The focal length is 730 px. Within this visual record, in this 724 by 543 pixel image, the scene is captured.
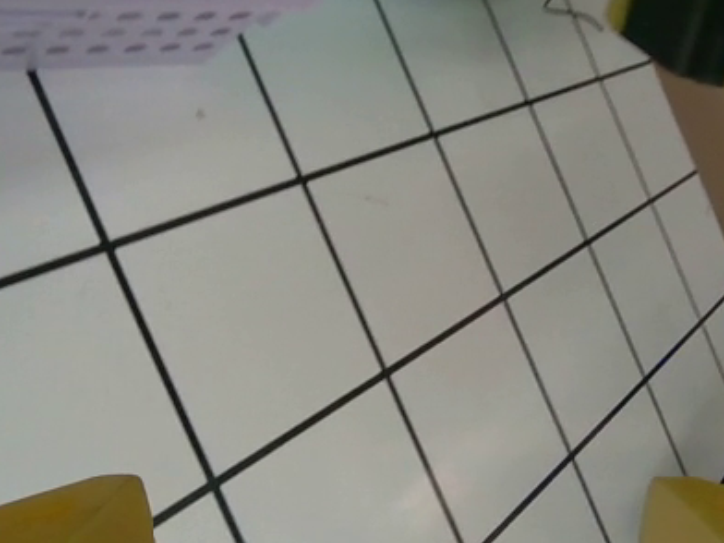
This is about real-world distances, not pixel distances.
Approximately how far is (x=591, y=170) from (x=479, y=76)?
116mm

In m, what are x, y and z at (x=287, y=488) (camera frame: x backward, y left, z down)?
(-0.305, 0.031, 0.089)

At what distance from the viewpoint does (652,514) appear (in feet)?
0.300

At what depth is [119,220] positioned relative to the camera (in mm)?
286

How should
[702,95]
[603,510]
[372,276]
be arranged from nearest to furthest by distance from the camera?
1. [372,276]
2. [603,510]
3. [702,95]

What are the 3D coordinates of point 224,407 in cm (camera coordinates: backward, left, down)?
(-29.6, 5.5, 5.4)

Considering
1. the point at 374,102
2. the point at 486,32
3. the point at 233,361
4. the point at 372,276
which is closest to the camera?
the point at 233,361

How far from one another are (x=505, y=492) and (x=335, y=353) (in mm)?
125

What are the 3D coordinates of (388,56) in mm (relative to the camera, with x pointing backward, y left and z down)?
(-401, -15, -119)

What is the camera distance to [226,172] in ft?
1.052

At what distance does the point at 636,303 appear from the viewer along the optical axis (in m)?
0.498

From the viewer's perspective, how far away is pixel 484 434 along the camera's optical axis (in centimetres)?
38.2

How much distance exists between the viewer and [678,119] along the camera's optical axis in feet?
2.126

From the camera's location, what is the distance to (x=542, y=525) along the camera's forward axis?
39.3 centimetres

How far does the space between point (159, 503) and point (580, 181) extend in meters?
0.343

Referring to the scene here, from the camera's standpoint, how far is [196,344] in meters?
0.295

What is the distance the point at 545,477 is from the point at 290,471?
16.4 centimetres

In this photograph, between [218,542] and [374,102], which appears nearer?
[218,542]

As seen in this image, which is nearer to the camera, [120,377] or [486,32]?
[120,377]

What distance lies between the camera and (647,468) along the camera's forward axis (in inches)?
18.22

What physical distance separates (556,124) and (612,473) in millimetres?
227

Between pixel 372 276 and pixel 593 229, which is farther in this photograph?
pixel 593 229

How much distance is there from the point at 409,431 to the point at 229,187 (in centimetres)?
14.2
